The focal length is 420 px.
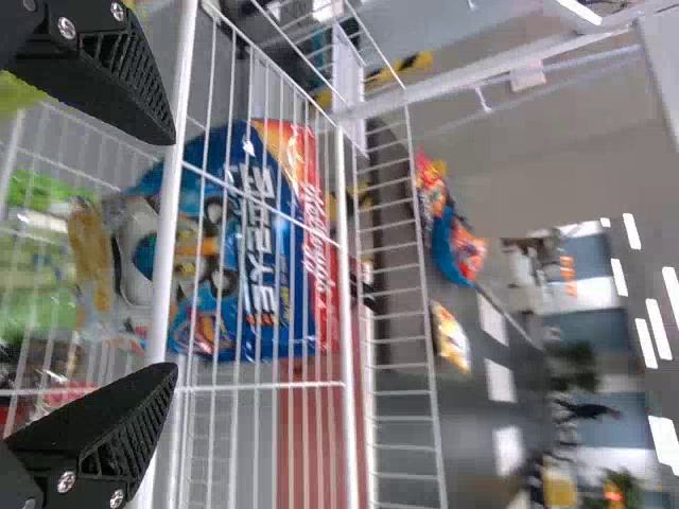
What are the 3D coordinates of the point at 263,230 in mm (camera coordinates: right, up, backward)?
(-86, 23, -448)

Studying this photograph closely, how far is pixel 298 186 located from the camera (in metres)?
0.481

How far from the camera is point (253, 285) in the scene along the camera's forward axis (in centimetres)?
43.8

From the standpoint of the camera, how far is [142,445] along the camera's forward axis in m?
0.133

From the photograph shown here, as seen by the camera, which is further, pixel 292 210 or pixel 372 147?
pixel 372 147

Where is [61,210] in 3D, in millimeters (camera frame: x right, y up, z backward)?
(-477, 70, -698)

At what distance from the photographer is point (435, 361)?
1.303 metres

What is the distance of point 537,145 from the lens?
154.7cm

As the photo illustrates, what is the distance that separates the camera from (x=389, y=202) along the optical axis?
1.221 meters

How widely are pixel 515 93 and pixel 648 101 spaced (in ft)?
1.435

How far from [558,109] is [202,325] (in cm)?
156.4

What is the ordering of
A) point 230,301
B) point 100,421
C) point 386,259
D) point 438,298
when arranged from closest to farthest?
point 100,421, point 230,301, point 386,259, point 438,298

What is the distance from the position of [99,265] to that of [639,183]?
76.82 inches

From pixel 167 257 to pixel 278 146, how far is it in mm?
231

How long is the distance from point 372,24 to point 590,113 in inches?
43.90

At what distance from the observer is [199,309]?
43.8 cm

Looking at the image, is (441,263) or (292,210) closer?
(292,210)

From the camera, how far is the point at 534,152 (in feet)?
5.079

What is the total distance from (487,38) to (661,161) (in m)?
0.862

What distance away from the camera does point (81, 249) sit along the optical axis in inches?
18.94

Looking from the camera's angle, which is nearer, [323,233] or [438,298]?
[323,233]

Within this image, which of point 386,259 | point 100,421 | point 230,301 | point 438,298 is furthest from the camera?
point 438,298

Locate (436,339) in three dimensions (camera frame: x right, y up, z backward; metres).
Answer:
(0.286, -0.273, -1.296)
